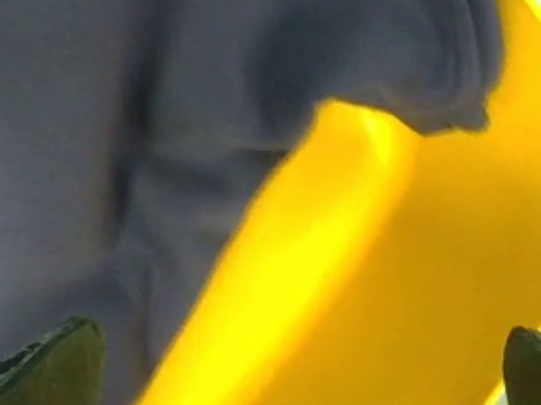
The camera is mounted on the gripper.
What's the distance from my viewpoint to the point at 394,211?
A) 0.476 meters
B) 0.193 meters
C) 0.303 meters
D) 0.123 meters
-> C
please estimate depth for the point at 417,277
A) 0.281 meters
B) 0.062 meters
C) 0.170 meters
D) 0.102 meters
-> A
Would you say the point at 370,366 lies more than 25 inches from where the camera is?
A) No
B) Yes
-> A
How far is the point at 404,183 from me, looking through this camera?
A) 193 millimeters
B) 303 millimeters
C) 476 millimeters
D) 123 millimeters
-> B
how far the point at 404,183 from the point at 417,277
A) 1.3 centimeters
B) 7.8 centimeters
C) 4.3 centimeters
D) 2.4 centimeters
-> C
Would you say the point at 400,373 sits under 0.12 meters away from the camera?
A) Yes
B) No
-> B
